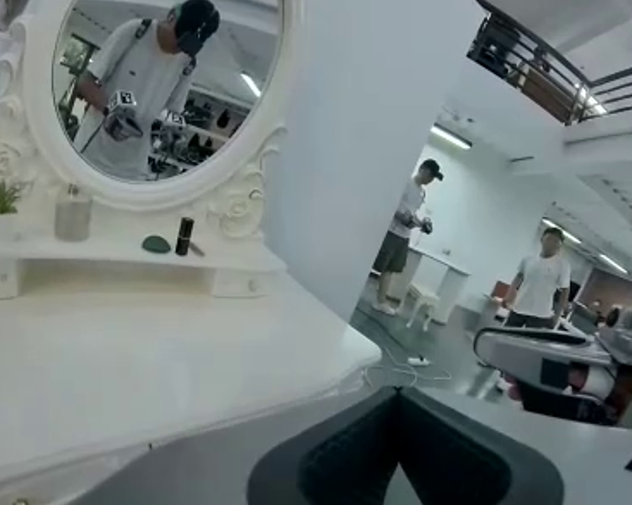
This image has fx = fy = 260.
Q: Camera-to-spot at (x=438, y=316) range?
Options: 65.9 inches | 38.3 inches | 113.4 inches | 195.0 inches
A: 113.4 inches
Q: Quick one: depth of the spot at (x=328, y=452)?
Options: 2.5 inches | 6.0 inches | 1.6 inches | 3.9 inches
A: 2.5 inches
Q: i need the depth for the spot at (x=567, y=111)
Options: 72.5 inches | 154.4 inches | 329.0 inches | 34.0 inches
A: 72.5 inches
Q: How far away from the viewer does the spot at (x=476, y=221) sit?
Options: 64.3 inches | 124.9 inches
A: 124.9 inches
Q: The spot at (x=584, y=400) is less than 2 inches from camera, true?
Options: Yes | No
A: No
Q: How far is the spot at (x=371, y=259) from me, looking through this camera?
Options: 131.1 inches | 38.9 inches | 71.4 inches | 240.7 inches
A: 38.9 inches
